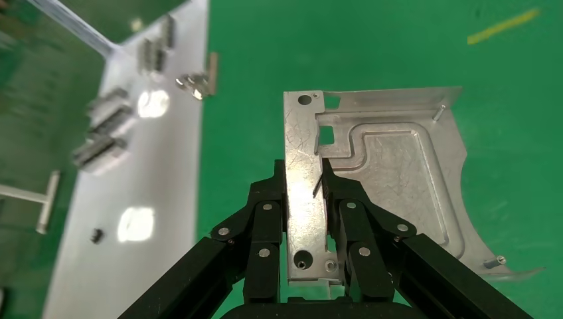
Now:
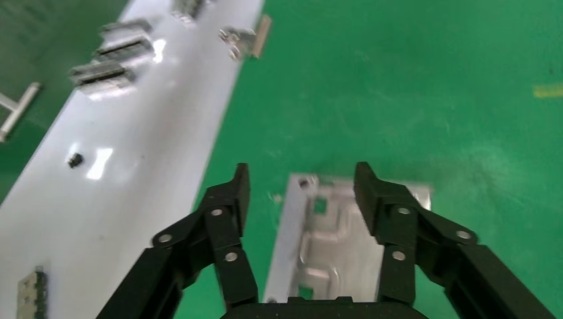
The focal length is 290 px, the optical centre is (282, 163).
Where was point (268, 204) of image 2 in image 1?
hidden
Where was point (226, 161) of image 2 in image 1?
[212, 199]
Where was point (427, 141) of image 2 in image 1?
hidden
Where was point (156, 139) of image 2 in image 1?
[159, 194]
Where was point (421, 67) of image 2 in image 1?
[359, 52]
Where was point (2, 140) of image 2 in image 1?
[43, 232]
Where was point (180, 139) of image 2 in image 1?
[180, 187]
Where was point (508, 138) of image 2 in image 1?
[454, 94]
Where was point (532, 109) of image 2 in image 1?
[469, 59]
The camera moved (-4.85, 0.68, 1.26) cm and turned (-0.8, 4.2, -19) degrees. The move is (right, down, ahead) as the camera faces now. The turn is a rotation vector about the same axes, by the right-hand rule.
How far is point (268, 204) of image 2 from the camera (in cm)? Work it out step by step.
Same point in image 1: hidden, so can't triangulate
Depth: about 26.0 cm
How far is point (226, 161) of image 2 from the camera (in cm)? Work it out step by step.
Same point in image 1: (212, 199)
Lens distortion: small
With the camera's turn undone = (212, 199) rotated by (0.8, -4.2, 19) degrees = (182, 167)
Parallax in x = 182 - 226 = -44 px
Pixels from centre = 182 - 282 = -100 px
Depth = (focal length * move right - pixels from centre * move ahead) / parallax = (290 * (-4.85) - (-100) * 1.26) / (-44) = (-1406.5 - (-126)) / (-44) = -1280.5 / (-44) = 29.1 cm
